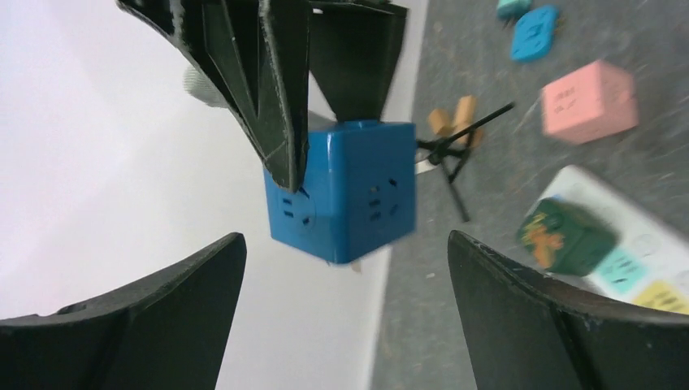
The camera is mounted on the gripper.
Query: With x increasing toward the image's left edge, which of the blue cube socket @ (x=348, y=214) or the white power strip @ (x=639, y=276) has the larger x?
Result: the blue cube socket
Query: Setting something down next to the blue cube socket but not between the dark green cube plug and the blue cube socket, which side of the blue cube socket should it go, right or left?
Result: left
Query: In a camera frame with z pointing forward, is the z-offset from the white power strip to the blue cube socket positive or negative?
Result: negative
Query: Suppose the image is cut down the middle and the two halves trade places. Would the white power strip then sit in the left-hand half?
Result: yes
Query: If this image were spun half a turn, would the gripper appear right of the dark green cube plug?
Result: yes
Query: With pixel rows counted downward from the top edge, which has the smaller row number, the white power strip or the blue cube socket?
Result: the blue cube socket
